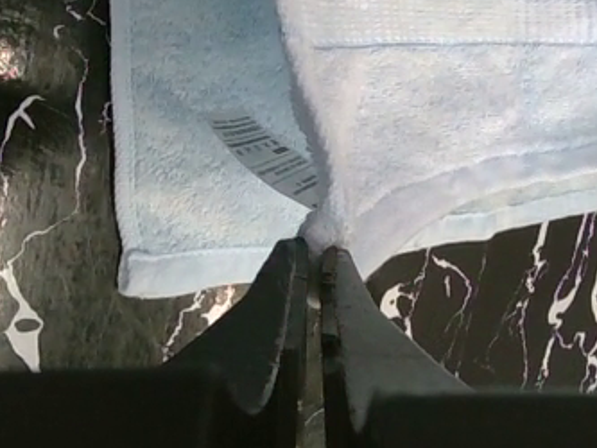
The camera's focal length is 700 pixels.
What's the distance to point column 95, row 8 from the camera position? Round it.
20 centimeters.
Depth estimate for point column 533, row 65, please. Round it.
28 centimeters.
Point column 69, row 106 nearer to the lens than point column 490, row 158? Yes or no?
Yes.
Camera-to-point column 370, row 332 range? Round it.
9 centimeters.
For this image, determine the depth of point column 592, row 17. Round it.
29 centimeters.
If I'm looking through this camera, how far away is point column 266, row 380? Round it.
8 centimeters.
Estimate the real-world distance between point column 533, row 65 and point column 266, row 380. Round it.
24 centimeters.
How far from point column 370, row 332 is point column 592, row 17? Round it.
26 centimeters.
